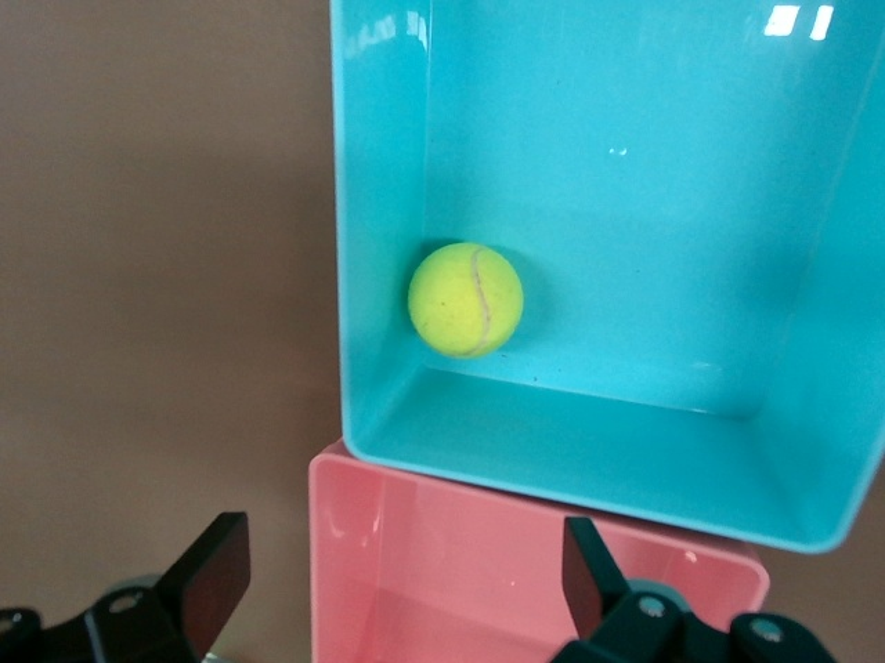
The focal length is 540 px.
toward the tennis ball, the camera-relative depth direction for the pink bin at pixel column 434, row 572: closer
Answer: to be horizontally centred in the photo, the blue bin at pixel column 671, row 162 moves left.
Shifting the pink bin at pixel column 434, row 572 onto where the blue bin at pixel column 671, row 162 is means going, along the camera's axes, 12 centimeters right, 27 centimeters up and 15 centimeters back.
from the camera's view, the tennis ball is, relative to the blue bin at pixel column 671, row 162, on the left.
Vertical direction in the photo, the blue bin at pixel column 671, row 162 to the tennis ball: down.
